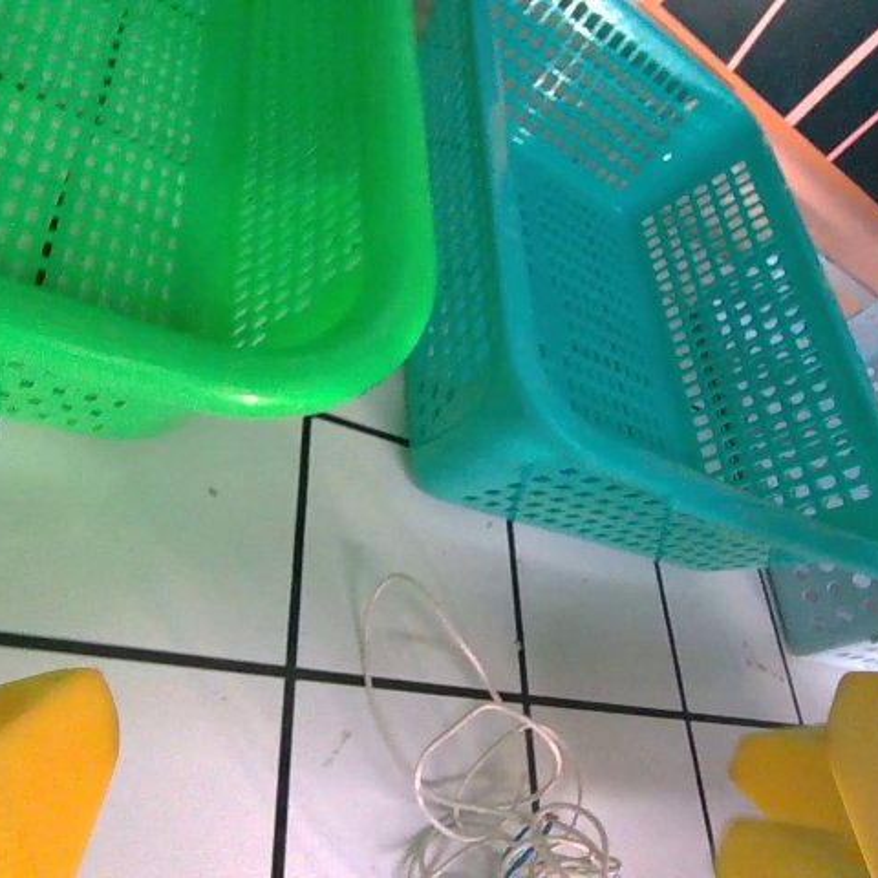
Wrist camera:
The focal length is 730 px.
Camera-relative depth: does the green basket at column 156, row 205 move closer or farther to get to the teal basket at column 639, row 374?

farther

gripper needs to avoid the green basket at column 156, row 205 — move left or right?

right

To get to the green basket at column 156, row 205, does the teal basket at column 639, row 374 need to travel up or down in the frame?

up

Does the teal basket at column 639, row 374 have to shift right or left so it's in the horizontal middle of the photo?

left

